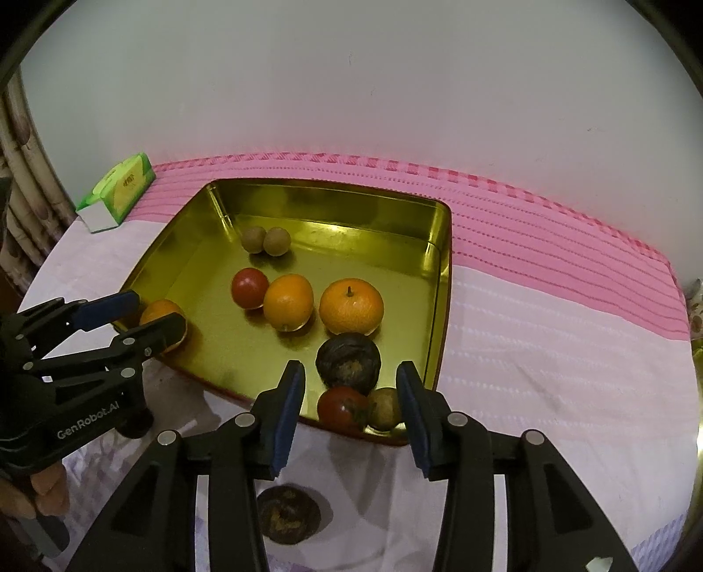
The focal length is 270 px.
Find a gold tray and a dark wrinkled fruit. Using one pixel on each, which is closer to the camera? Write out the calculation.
Gold tray: pixel (389, 239), depth ≈ 23.5 cm
Dark wrinkled fruit: pixel (347, 360), depth ≈ 14.8 cm
Depths: 14.8 < 23.5
Closer to the camera: dark wrinkled fruit
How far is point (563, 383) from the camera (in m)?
0.151
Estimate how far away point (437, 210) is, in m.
0.195
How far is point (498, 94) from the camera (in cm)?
19.6
